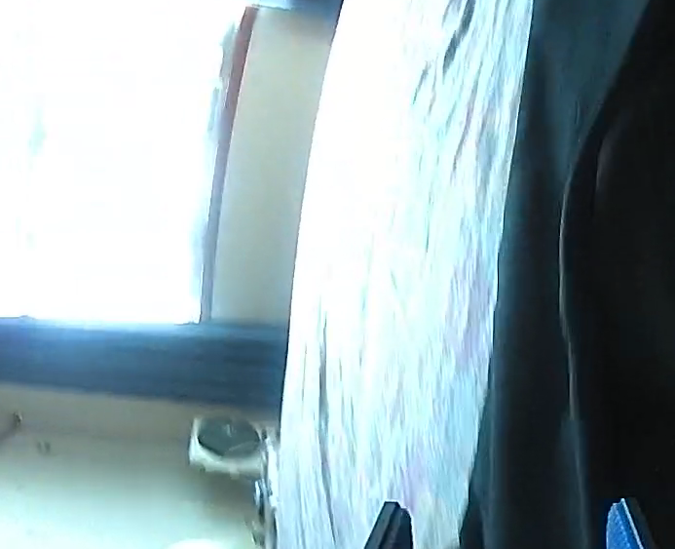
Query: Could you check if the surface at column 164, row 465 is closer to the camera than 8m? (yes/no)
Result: yes
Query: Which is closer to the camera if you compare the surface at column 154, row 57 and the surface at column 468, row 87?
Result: the surface at column 468, row 87
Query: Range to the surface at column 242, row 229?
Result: 3.35m
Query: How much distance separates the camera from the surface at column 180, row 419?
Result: 3.44m
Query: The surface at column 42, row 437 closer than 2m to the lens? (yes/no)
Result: no
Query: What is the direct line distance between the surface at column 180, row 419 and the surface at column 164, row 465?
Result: 0.31m
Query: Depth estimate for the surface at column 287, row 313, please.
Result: 3.42m
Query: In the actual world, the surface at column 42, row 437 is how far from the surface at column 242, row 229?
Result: 1.87m
